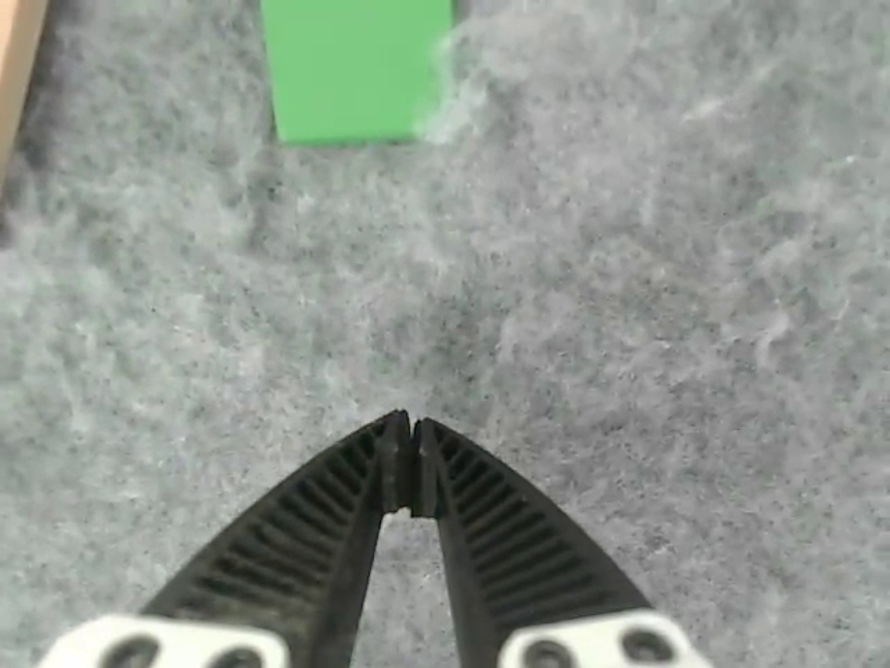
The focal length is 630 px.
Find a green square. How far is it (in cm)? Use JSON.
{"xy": [358, 63], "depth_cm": 11.8}
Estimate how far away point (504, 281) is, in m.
0.139
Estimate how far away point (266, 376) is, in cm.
13.7
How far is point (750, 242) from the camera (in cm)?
14.3
